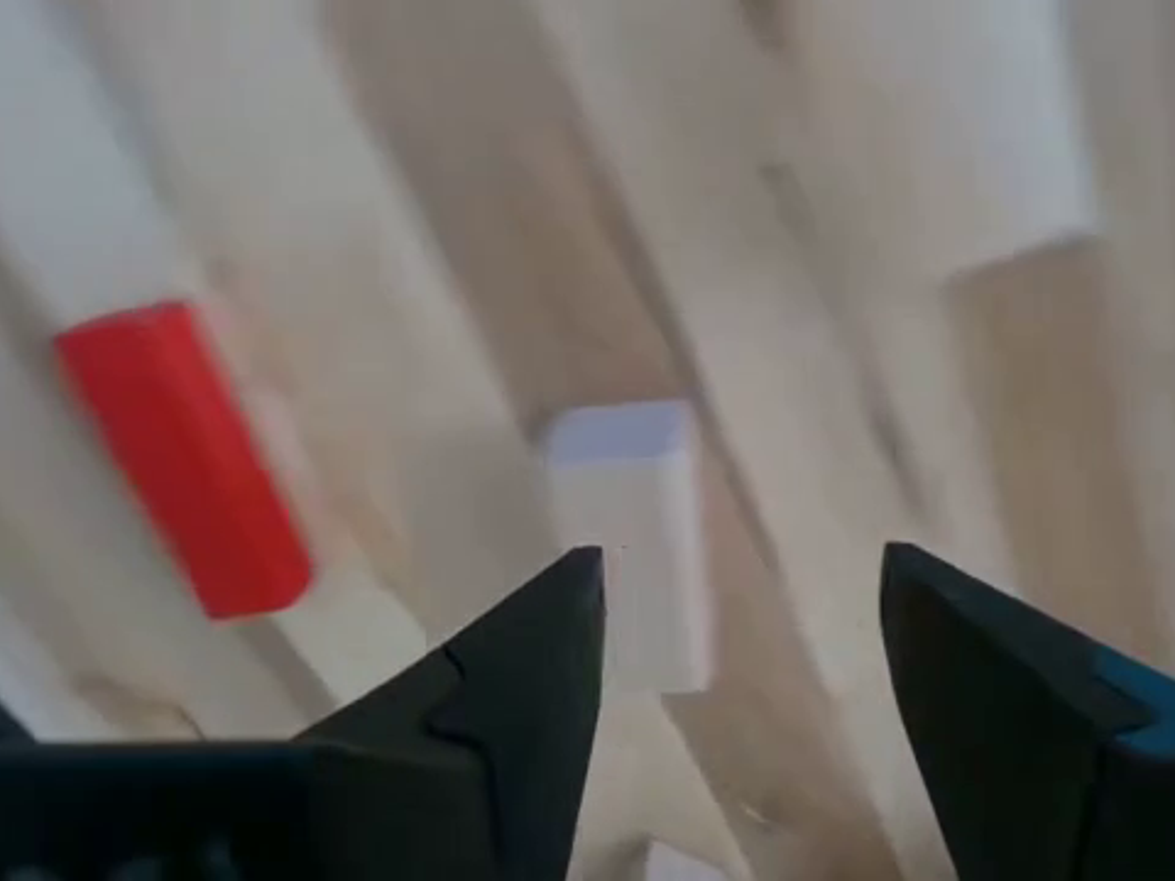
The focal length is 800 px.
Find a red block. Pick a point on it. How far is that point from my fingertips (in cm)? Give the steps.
Where the fingertips would meet: pixel (755, 580), depth ≈ 10.9 cm
Red block: pixel (140, 368), depth ≈ 17.1 cm
Forward = object depth - fingertip depth = 17.1 - 10.9 = 6.2 cm
Right of the fingertips ≈ -12.7 cm
Down from the fingertips ≈ -3.5 cm
Total distance = √(forward² + right² + down²) = √(6.2² + (-12.7)² + (-3.5)²) = 14.6 cm
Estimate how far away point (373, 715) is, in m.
0.062
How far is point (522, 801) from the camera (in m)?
0.068
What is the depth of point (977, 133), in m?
0.159
